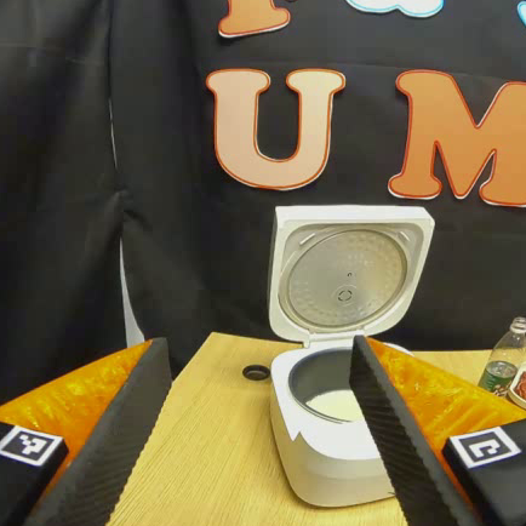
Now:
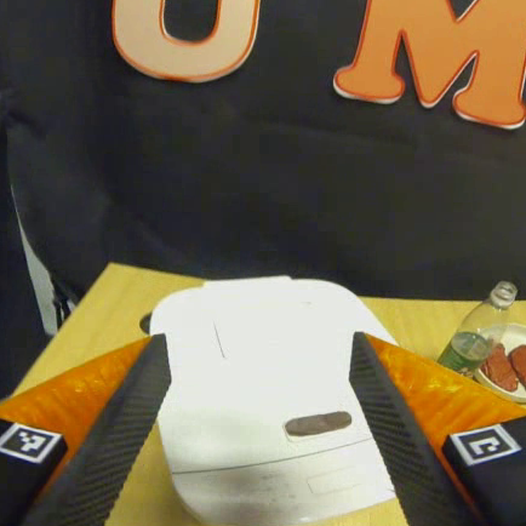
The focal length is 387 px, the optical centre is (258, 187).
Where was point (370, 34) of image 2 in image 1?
[412, 146]
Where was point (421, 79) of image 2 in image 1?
[453, 178]
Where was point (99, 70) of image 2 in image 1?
[198, 174]
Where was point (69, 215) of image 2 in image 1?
[171, 294]
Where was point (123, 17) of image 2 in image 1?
[223, 137]
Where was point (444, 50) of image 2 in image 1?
[469, 152]
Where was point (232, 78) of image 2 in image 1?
[310, 186]
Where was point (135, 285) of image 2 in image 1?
[232, 349]
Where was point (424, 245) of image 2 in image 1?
[468, 307]
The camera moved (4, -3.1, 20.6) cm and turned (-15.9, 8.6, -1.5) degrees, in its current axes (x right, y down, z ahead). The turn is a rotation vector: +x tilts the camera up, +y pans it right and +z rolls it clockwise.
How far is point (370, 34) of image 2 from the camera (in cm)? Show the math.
Same point in image 1: (412, 146)
Lens distortion: too large to triangulate
Depth ≈ 55.9 cm
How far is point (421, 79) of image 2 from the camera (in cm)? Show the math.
Same point in image 1: (453, 178)
Lens distortion: too large to triangulate
Depth ≈ 57.7 cm
